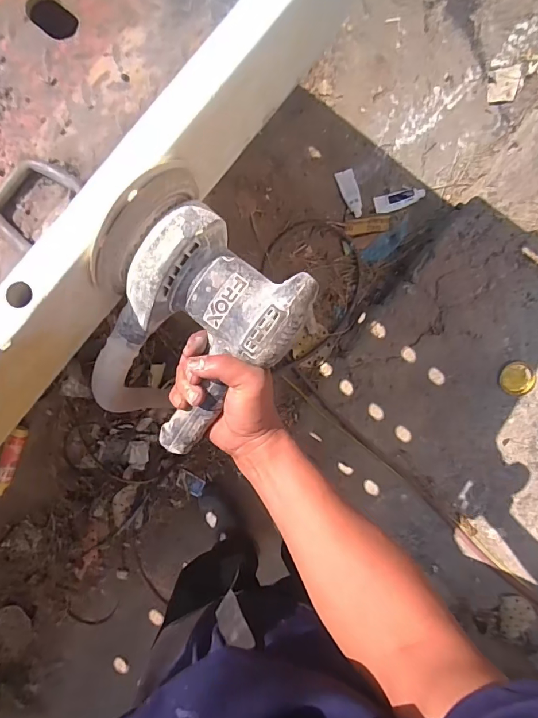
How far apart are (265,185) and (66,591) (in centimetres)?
148.3

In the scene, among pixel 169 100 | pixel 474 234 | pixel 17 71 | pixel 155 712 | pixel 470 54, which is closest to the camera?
pixel 155 712

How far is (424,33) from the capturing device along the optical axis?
1.333 m

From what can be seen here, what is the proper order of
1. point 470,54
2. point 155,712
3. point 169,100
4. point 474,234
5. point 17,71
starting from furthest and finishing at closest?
point 470,54, point 474,234, point 17,71, point 169,100, point 155,712

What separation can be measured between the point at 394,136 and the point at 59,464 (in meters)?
1.534

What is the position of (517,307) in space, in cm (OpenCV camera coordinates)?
(68.8, -14.3, 116.6)

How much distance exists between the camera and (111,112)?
1.386 feet

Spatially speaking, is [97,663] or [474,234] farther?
[97,663]

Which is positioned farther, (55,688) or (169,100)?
(55,688)

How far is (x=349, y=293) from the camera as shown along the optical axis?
1.337 meters

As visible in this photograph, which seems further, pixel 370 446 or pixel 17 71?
pixel 370 446

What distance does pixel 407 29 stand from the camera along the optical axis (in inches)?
52.56

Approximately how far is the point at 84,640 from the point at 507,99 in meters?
2.226

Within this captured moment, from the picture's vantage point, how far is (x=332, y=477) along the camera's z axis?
4.278ft

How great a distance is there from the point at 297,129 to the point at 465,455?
1130mm

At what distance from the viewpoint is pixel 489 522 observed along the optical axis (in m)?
1.234

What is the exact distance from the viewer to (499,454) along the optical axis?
1.221 metres

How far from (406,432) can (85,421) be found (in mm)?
1036

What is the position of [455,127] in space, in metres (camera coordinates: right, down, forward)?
(0.583, -0.721, 1.337)

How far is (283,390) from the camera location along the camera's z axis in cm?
135.8

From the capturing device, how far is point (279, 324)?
0.378m

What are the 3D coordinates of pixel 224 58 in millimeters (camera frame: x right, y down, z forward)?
(-38, -257, 373)

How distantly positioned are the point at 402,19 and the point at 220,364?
148.2 centimetres
